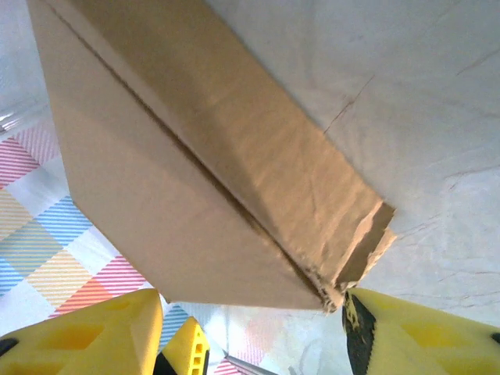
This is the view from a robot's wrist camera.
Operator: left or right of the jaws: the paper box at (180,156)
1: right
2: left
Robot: 2: left
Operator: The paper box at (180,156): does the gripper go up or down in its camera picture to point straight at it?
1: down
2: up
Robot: 2: up
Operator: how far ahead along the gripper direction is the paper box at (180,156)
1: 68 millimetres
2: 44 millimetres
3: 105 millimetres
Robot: 2: 44 millimetres
